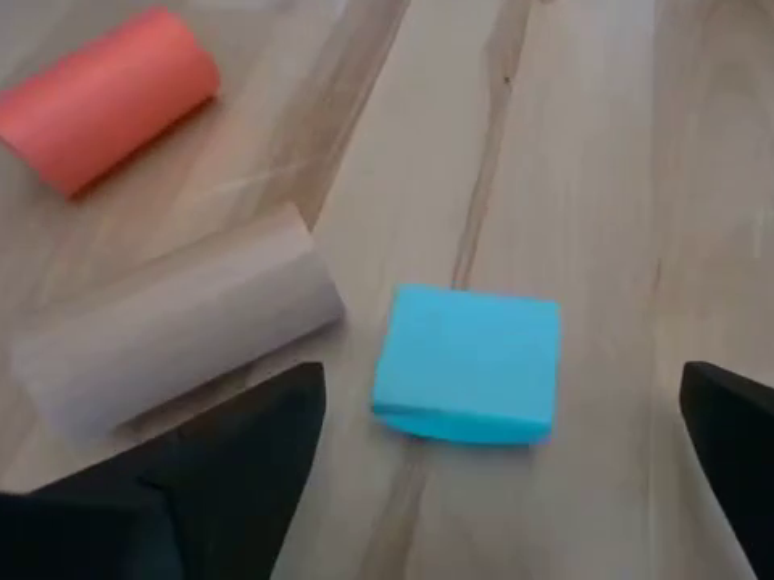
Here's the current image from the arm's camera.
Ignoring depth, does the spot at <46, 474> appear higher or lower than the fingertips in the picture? Lower
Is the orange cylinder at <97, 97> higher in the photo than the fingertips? Yes
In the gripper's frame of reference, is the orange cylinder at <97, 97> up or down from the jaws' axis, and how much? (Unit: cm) Up by 5.6 cm
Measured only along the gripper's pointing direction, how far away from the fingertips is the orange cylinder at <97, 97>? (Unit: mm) 61 mm
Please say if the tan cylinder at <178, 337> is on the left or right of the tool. Left
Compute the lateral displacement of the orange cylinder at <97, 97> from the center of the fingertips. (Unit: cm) Left by 11.3 cm
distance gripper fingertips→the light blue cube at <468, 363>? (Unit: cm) 1.0 cm
